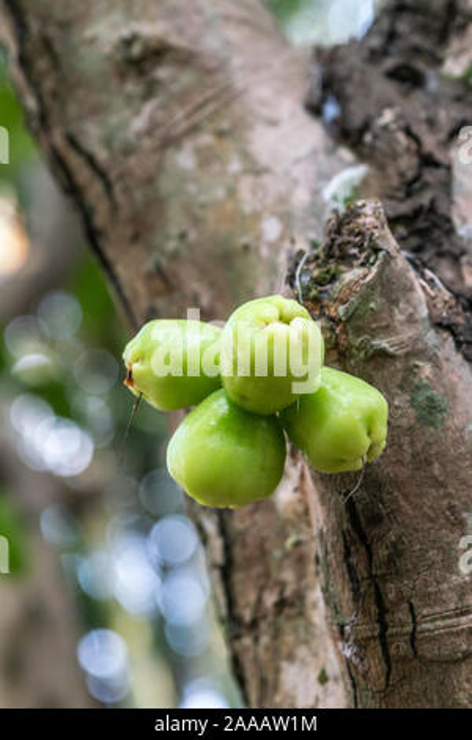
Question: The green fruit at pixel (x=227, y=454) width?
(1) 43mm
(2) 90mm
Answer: 1

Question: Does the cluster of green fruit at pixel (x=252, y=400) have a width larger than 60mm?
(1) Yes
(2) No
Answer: 1

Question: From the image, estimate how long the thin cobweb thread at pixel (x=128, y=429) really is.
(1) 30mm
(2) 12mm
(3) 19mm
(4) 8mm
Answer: 1

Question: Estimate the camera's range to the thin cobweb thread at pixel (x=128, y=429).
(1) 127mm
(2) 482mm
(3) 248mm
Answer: 2

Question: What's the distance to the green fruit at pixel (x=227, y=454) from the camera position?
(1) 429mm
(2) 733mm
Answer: 1

